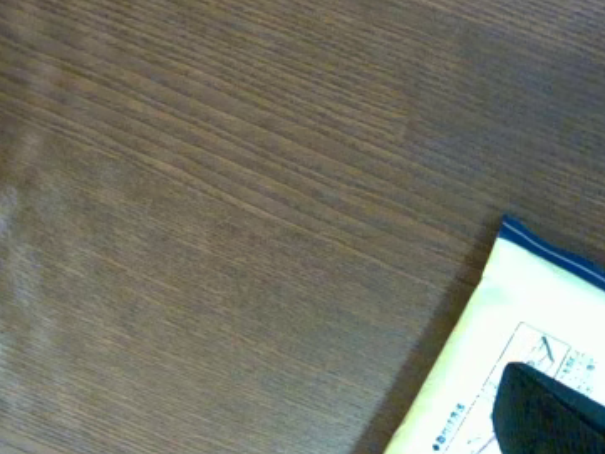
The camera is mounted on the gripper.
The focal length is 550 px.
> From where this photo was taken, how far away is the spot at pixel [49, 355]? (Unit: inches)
10 inches
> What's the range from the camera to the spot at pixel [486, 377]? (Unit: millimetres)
221 millimetres
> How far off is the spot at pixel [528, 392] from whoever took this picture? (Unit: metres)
0.09 metres
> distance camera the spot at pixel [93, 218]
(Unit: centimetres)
23 centimetres
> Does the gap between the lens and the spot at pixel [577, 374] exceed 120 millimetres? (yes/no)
yes
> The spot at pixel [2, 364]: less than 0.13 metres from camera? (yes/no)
no
